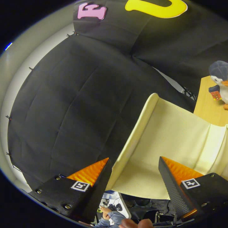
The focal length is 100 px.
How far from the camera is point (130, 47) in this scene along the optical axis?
0.722 metres

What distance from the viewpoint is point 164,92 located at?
2.709 feet

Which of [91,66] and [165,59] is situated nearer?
[165,59]

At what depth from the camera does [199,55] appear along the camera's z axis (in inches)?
14.80

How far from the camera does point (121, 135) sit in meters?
0.794

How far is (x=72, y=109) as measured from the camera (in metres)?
0.738

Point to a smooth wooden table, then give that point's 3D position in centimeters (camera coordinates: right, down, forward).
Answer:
(210, 110), at (46.4, -2.4, 34.7)

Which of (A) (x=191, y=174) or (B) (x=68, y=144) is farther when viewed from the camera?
(B) (x=68, y=144)

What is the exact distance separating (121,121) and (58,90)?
1.933 feet

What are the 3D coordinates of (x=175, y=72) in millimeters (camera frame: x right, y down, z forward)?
(499, -417, 698)

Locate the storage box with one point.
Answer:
(181,139)

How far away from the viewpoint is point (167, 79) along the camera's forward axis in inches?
34.14

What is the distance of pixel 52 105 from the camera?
0.710 meters

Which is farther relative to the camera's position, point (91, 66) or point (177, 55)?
point (91, 66)

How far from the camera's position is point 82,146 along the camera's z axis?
72.8 centimetres

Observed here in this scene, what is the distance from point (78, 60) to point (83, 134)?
2.349 feet

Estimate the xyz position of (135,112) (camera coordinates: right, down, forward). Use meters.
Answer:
(0.168, -0.011, 0.812)

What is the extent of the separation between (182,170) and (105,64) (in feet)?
3.051

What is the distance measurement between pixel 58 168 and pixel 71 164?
156 mm

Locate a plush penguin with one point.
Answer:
(227, 84)
